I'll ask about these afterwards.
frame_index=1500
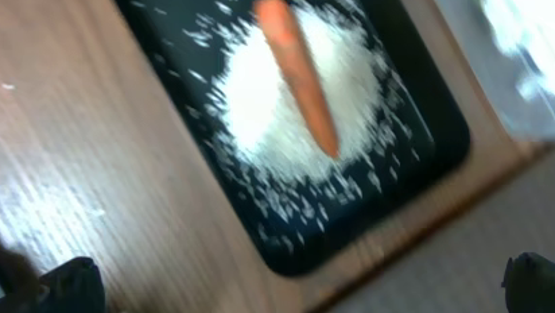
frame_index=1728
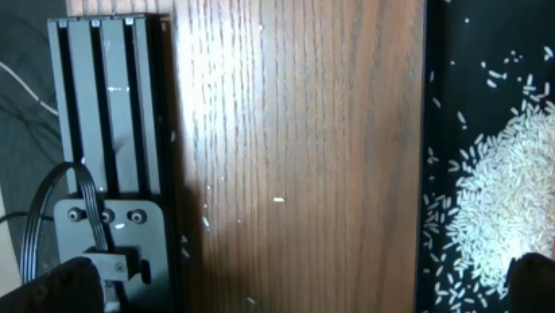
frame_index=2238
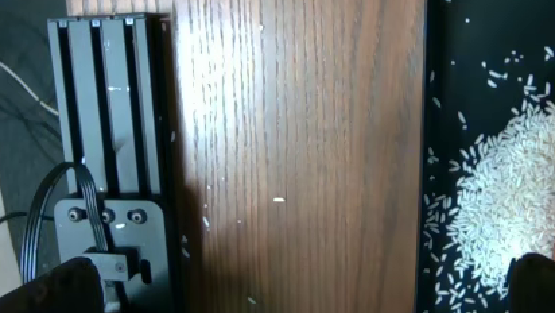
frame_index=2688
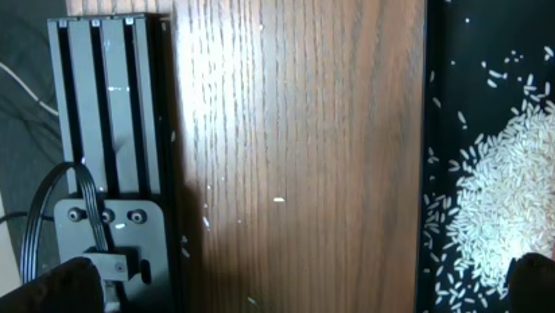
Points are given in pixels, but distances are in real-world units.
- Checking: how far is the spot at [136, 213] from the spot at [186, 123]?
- It comes to 6.0 centimetres.
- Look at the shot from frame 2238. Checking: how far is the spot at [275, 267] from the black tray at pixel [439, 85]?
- About 15.1 centimetres.
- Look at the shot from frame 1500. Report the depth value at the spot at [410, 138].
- It's 36.1 centimetres away.
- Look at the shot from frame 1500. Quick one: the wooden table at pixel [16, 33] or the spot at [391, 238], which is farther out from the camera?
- Looks like the spot at [391, 238].
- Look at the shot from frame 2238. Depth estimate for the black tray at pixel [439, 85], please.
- I'd estimate 23.5 centimetres.
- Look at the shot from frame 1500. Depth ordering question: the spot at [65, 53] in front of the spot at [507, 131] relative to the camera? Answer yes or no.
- yes
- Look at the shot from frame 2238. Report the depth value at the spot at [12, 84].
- Around 116.0 centimetres.
